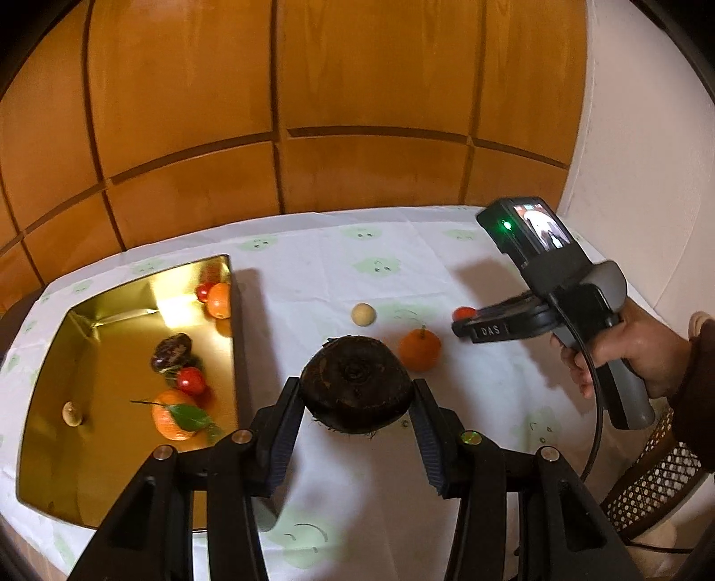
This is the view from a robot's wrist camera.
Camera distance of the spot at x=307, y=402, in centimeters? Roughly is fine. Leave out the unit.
11
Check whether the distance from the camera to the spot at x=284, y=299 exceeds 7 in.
Yes.
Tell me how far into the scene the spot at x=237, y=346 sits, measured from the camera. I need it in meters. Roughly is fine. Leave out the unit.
0.21
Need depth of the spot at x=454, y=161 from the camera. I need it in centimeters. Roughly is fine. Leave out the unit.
50
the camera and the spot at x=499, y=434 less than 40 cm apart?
Yes.
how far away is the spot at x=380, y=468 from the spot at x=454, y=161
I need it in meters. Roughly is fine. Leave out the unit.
0.57
